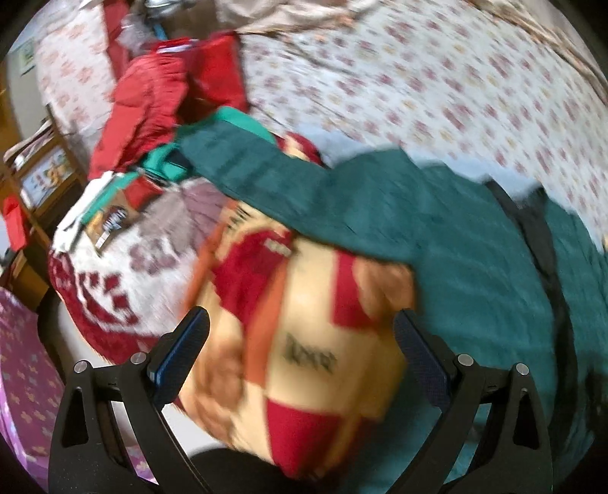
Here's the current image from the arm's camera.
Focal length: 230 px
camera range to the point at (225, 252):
29.2 cm
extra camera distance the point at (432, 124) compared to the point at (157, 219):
12.0 cm
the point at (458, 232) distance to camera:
24.5 cm
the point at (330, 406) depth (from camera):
17.7 cm
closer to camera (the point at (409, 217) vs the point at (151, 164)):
the point at (409, 217)
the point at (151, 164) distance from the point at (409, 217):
38.2 cm
